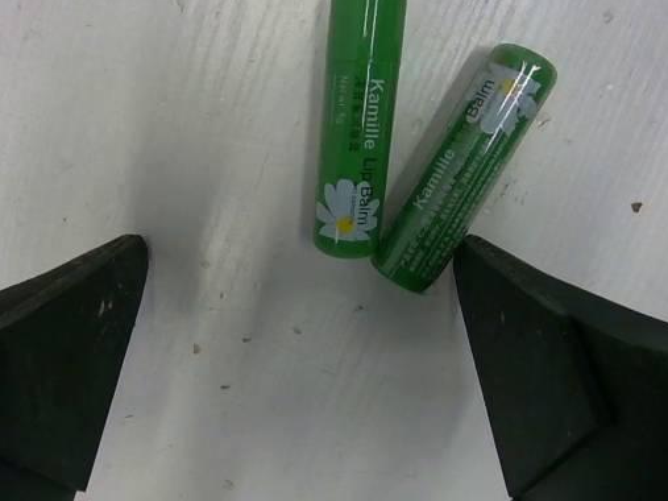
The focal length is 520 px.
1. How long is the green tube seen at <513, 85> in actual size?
2.7 inches.
